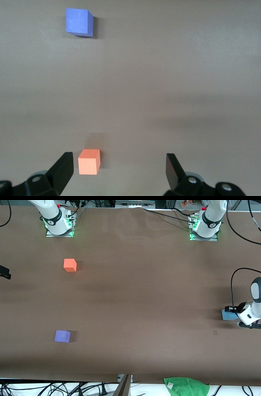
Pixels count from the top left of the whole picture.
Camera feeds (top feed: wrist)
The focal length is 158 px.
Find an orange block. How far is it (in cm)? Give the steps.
Position in the image: (89, 162)
Edge pixels: (89, 149), (89, 174)
Size in pixels = 174 - 149 = 25 px
Actual size: about 8.4 cm
Distance = focal length * actual size / size in pixels = 158 * 8.4 / 25 = 53.1 cm
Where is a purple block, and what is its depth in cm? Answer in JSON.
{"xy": [79, 21], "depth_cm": 42.7}
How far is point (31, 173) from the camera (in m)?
0.606
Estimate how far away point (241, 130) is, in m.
0.557
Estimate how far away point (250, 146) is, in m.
0.570
